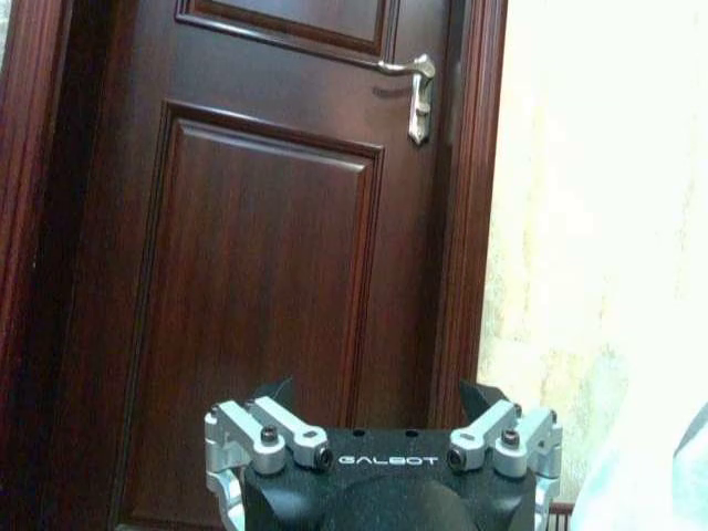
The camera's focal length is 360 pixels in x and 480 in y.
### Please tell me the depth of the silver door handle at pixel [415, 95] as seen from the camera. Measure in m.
0.761 meters

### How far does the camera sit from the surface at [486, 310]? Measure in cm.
66.3 centimeters

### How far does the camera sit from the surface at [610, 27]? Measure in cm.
72.3 centimeters

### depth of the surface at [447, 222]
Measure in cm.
67.7 centimeters

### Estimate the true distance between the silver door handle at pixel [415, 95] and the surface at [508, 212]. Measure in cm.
26.7 centimeters

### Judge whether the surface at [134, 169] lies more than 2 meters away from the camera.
No

